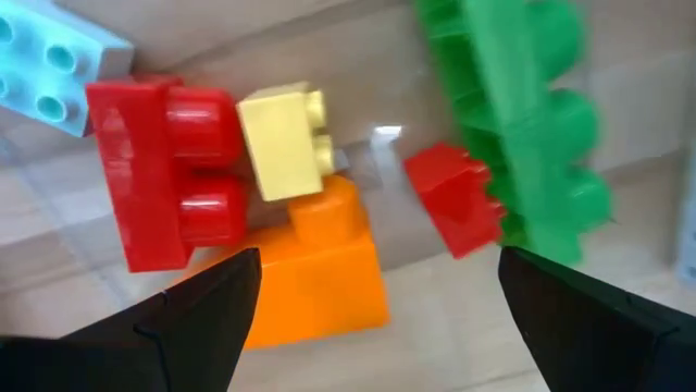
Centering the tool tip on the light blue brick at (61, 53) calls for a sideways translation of 10 cm to the left.
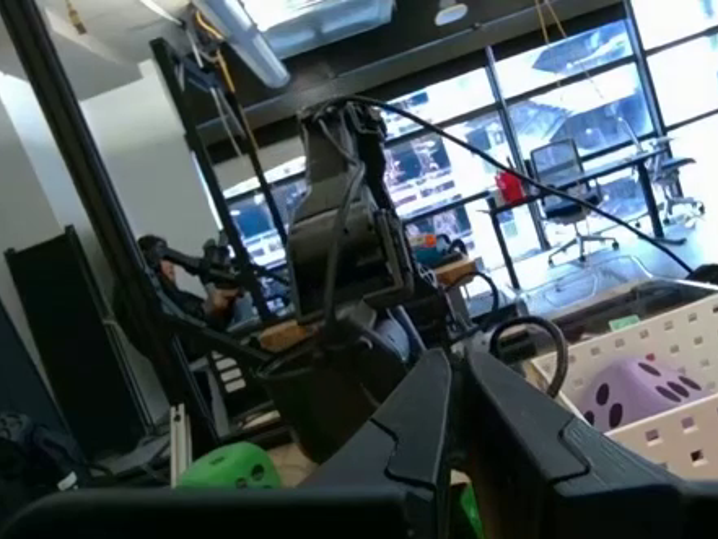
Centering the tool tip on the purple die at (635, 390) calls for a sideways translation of 13 cm to the right.
